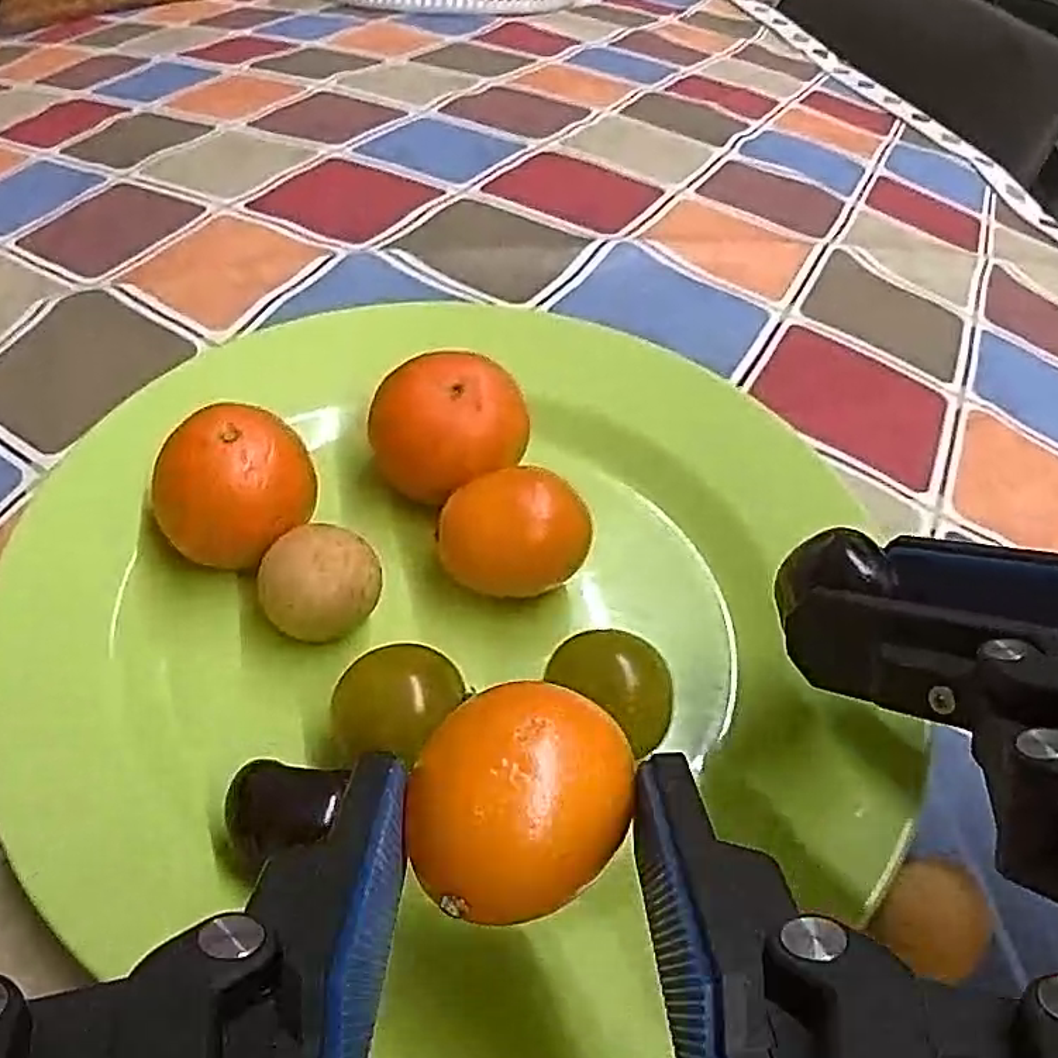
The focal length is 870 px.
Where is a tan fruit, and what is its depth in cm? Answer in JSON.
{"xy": [321, 575], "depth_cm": 17.5}
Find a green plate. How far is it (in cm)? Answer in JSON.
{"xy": [134, 678], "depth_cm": 17.0}
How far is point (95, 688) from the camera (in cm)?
16.4
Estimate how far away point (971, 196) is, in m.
0.45
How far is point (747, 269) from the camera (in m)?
0.33
